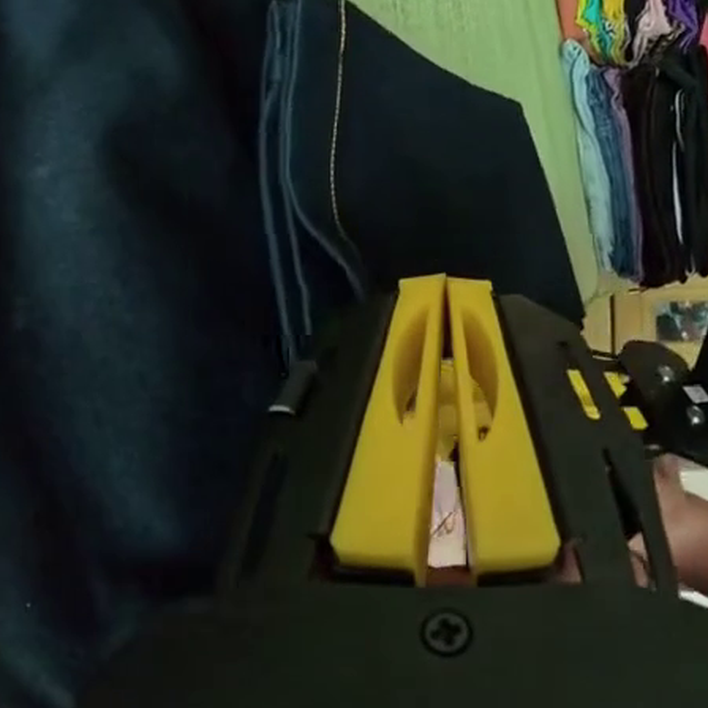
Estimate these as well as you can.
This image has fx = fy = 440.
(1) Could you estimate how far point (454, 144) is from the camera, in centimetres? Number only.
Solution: 32.3
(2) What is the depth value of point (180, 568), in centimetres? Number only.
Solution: 16.1
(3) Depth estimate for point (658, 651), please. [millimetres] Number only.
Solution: 43
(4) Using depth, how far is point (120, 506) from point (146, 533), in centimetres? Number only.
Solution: 1.4
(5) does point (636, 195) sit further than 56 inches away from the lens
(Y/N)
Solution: N.
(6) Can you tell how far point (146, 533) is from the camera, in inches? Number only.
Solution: 6.0
